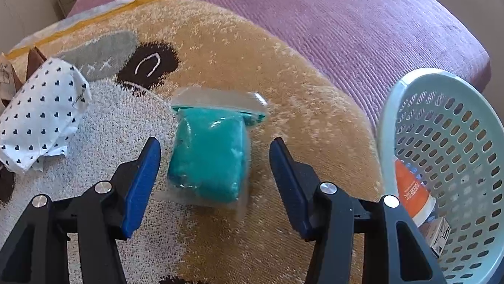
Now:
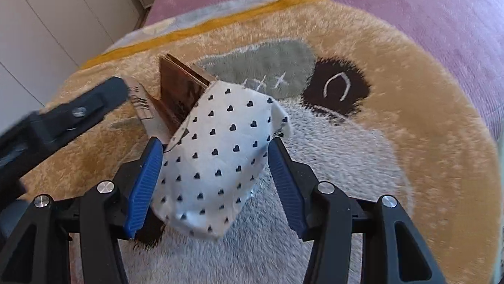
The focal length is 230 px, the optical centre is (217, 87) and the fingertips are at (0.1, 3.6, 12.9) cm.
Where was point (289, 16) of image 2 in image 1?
[132, 13]
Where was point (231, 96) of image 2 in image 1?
[50, 65]
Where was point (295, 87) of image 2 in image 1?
[114, 68]
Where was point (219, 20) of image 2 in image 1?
[84, 22]
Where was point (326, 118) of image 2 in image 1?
[131, 91]
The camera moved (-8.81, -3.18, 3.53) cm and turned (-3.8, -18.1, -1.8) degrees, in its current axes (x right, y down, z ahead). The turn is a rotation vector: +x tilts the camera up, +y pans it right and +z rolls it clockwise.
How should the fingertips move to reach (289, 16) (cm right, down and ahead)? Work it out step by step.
Match in image 1: (132, 13)
Lens distortion: too large to triangulate
Depth by eye ≈ 21.8 cm
Right of the camera ≈ 7.3 cm
Down from the camera ≈ -7.2 cm
Offset = (right, down, depth) - fingertips = (7.3, -7.2, 21.8) - (0.1, 3.6, 12.9) = (7.2, -10.8, 8.9) cm
Would closing now pinch that exact spot? no
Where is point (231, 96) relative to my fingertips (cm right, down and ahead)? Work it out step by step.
Match in image 1: (50, 65)
Lens distortion: too large to triangulate
Depth by eye ≈ 12.6 cm
Right of the camera = (x - centre x) * depth / focal length = (231 - 217) * 12.6 / 230 = 0.8 cm
Down from the camera = (y - centre y) * depth / focal length = (96 - 87) * 12.6 / 230 = 0.5 cm
Offset = (right, down, depth) - fingertips = (0.8, 0.5, 12.6) - (0.1, 3.6, 12.9) = (0.7, -3.1, -0.3) cm
Would closing now pinch that exact spot? no
